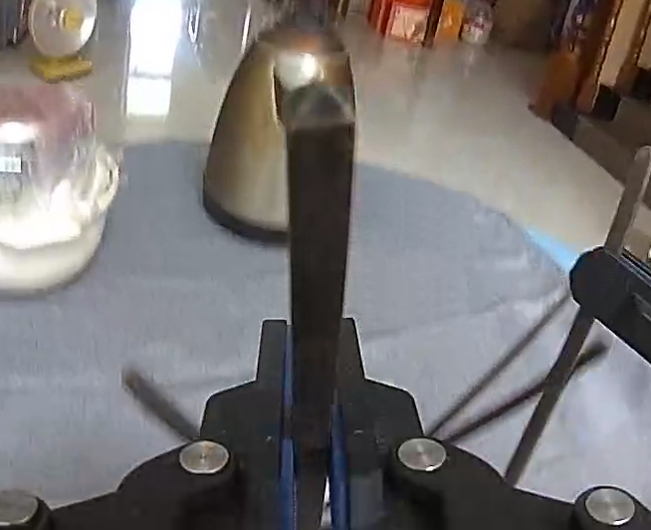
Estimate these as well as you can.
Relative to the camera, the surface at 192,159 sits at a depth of 0.7 metres.
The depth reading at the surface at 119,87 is 2.3 metres.
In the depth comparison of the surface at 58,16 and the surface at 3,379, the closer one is the surface at 3,379.
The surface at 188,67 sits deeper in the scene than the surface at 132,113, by 0.5 metres.
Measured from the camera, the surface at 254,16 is 3.5 metres away.
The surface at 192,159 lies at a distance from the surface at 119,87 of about 1.8 metres.
